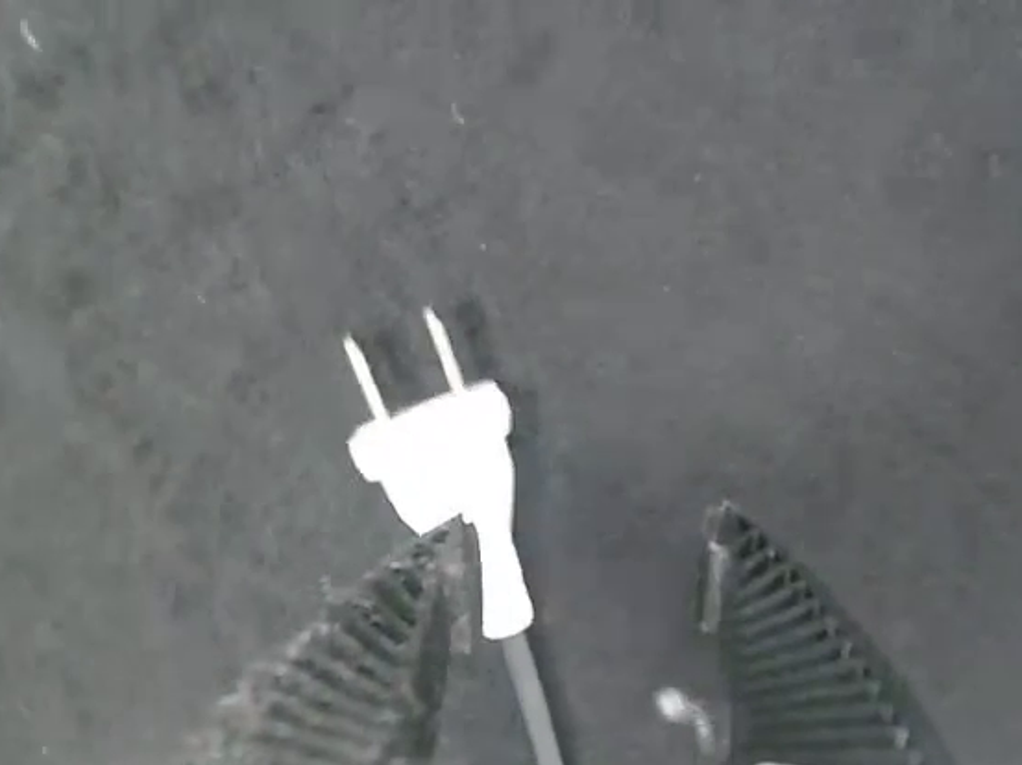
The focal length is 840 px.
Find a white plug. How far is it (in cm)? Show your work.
Position in the image: (442, 462)
Edge pixels: (398, 512), (511, 426)
Apparent size = sqrt((511 - 398)^2 + (512 - 426)^2) = 142 px
Actual size: about 2.4 cm
Distance = focal length * actual size / apparent size = 840 * 2.4 / 142 = 14.2 cm
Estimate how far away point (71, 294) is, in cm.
12.7
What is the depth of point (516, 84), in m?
0.125
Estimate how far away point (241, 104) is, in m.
0.122
